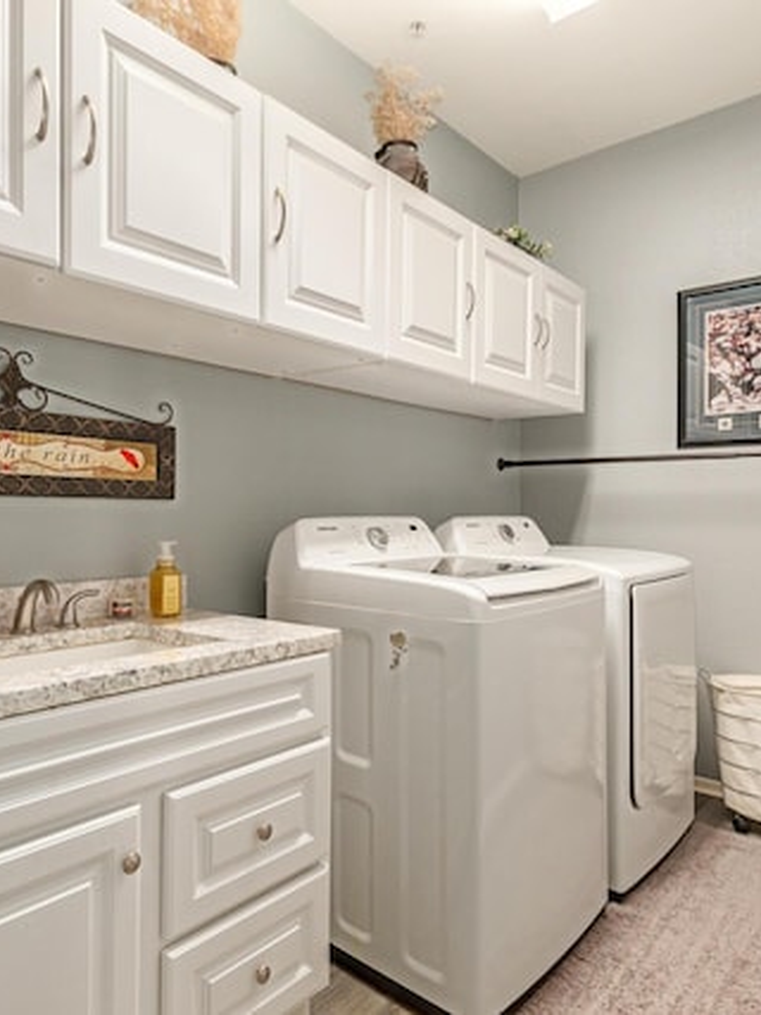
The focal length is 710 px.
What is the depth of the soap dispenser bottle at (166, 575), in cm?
171.5
